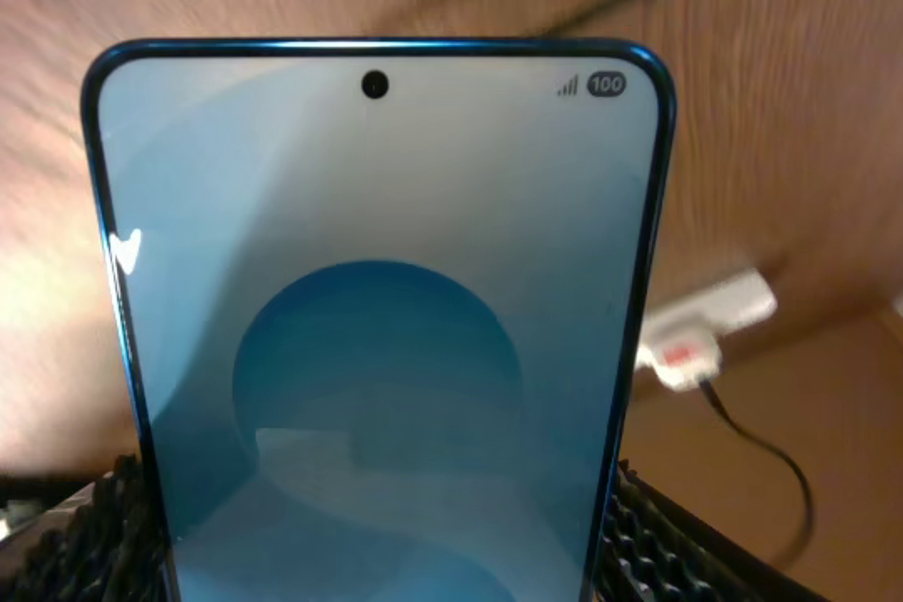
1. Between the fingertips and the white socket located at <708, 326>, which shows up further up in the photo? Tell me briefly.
In the photo, the white socket located at <708, 326> appears further up.
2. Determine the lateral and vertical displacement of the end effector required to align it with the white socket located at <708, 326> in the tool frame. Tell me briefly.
You'd move 26.1 centimetres right and 14.1 centimetres down.
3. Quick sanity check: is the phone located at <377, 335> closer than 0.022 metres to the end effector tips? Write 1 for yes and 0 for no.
0
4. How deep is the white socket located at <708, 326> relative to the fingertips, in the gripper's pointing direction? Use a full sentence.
The remaining forward travel before the fingers are even with the white socket located at <708, 326> is 32.0 centimetres.
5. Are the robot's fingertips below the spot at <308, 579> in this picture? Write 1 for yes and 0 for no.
0.
